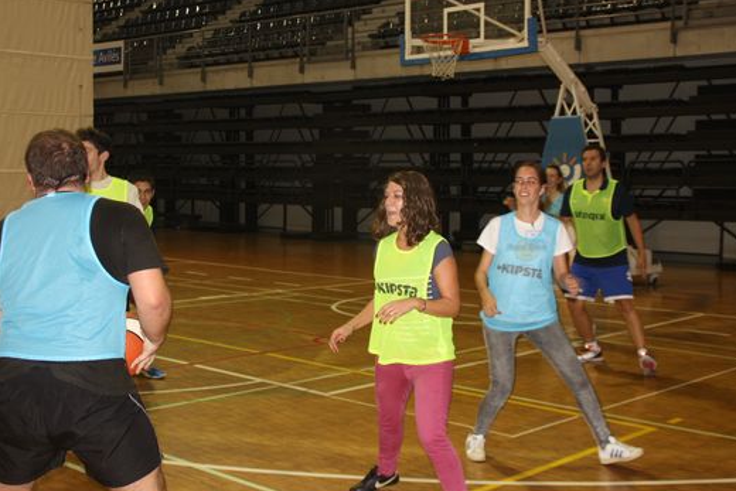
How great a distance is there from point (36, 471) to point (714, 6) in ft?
50.8

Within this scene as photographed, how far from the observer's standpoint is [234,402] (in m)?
6.69

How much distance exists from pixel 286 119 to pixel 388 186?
19370mm

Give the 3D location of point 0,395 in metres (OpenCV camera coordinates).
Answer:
(-1.14, 0.47, 2.93)

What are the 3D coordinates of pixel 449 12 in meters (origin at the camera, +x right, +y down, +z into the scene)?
(1.33, -3.80, 15.30)

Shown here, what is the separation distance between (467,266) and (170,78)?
11.0 meters

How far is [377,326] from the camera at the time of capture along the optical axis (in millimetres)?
4344

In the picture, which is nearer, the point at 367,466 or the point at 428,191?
the point at 428,191

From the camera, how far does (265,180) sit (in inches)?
942

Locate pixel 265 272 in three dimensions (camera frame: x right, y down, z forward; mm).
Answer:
(-1701, 445, 15623)

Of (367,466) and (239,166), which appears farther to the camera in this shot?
(239,166)

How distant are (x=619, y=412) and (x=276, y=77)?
16033 mm

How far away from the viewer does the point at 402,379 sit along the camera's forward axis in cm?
425

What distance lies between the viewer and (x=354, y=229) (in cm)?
2285

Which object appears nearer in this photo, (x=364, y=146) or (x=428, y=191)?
(x=428, y=191)

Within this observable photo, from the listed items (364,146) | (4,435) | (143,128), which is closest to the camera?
(4,435)

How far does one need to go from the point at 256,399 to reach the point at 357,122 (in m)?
15.8

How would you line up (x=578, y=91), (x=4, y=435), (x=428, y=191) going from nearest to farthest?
(x=4, y=435) → (x=428, y=191) → (x=578, y=91)

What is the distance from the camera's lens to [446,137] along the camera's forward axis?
2085 cm

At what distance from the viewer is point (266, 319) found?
35.0ft

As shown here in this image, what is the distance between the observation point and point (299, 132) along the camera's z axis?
24.3 metres

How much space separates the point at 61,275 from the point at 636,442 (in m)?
4.06

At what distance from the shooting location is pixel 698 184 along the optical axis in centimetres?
1659
